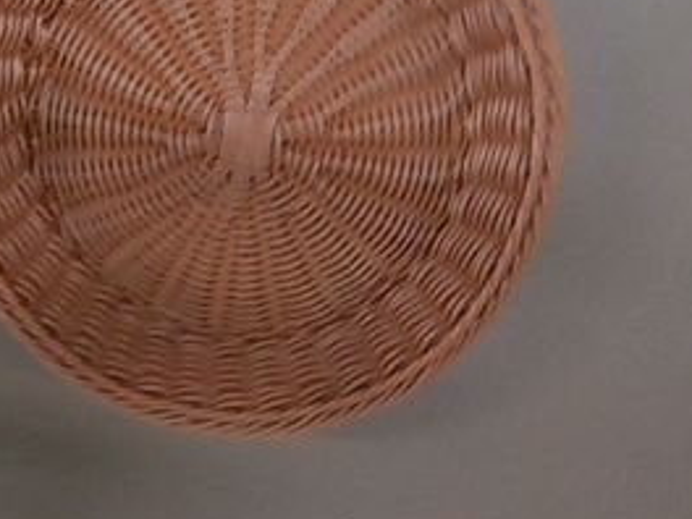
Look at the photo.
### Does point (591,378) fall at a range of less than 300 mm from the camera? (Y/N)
N

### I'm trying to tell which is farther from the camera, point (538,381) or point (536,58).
point (538,381)

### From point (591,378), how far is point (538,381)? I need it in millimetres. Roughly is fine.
29 mm

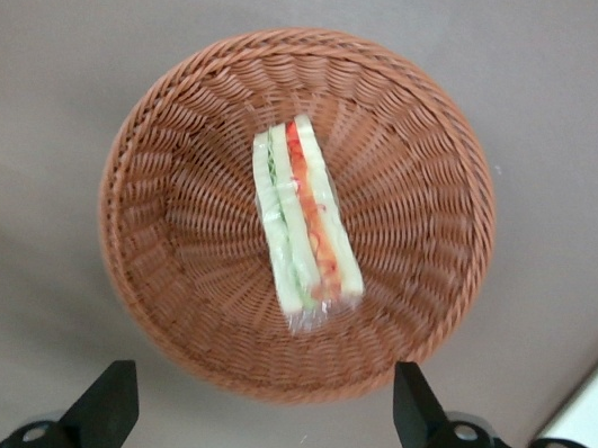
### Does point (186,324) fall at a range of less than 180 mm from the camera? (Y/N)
N

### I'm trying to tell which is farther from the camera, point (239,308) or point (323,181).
point (239,308)

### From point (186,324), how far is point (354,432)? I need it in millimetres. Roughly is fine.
214 mm

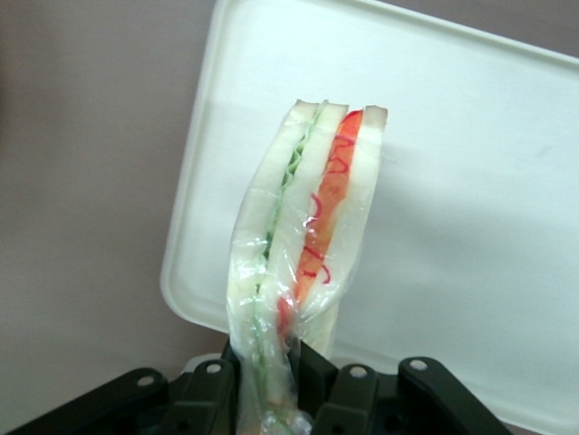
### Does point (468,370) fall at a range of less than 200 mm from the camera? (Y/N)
N

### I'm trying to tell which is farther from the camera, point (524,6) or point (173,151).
point (173,151)

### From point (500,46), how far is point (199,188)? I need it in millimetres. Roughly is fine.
232 mm

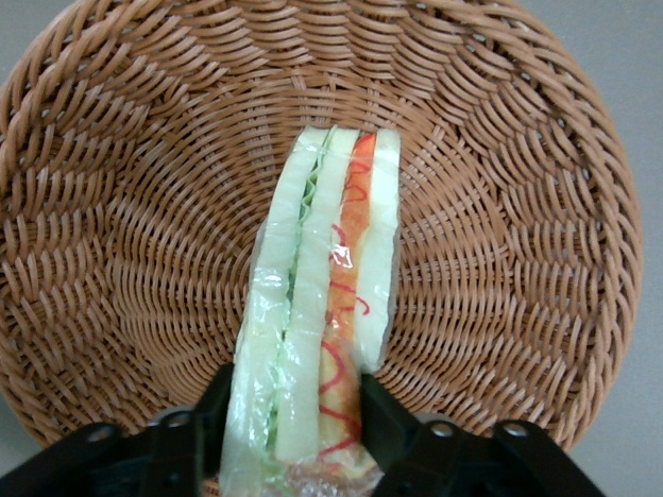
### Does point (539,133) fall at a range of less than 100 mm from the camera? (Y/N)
N

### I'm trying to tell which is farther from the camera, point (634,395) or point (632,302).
point (634,395)

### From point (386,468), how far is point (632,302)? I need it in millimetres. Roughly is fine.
148 mm

